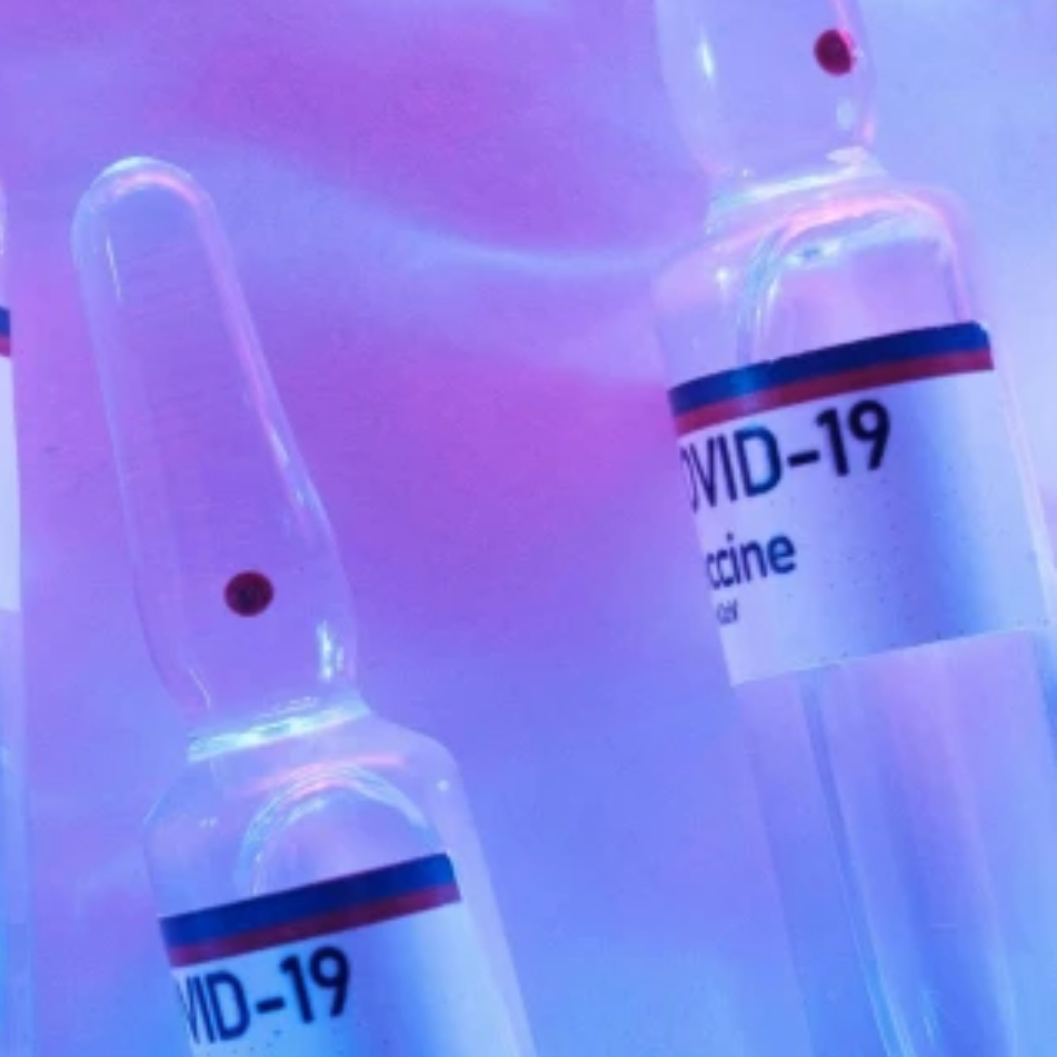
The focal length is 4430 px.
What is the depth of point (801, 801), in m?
0.17
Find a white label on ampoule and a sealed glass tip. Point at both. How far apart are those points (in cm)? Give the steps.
White label on ampoule: pixel (348, 1038), depth ≈ 16.0 cm
Sealed glass tip: pixel (208, 461), depth ≈ 16.5 cm
Gap across the image ≈ 2.2 cm
Depth gap = 16.5 - 16.0 = 0.5 cm
Total distance = √(gap across the image² + depth gap²) = √(2.2² + 0.5²) = 2.3 cm
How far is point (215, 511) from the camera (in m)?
0.17
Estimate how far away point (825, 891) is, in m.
0.17
